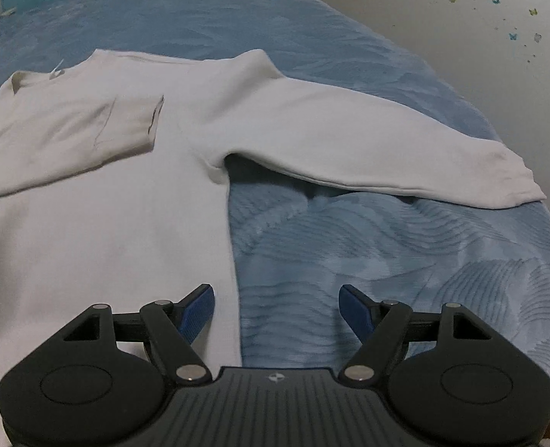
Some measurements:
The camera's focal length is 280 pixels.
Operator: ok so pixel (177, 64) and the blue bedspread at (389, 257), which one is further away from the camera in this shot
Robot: pixel (177, 64)
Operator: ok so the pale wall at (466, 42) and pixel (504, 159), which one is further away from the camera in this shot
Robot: pale wall at (466, 42)
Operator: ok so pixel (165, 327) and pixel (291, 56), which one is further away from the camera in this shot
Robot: pixel (291, 56)
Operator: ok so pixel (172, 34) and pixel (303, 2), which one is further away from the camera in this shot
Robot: pixel (303, 2)
